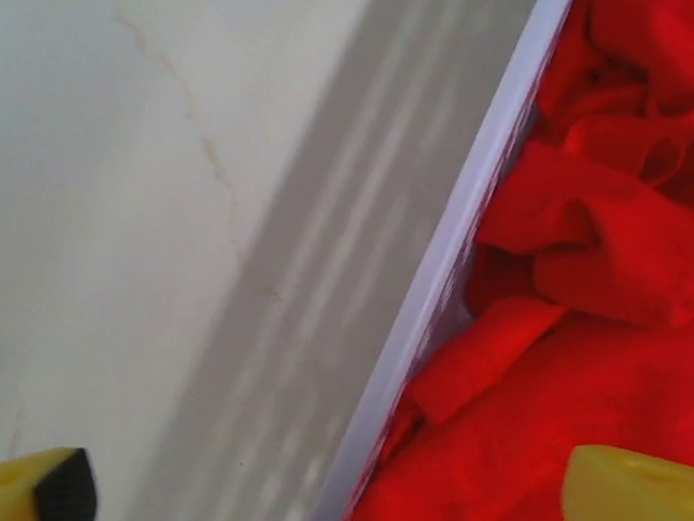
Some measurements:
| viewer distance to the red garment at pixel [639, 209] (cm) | 13 |
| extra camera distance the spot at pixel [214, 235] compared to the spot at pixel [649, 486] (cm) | 14 |
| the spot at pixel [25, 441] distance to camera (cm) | 21 |
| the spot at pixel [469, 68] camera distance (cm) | 21 |
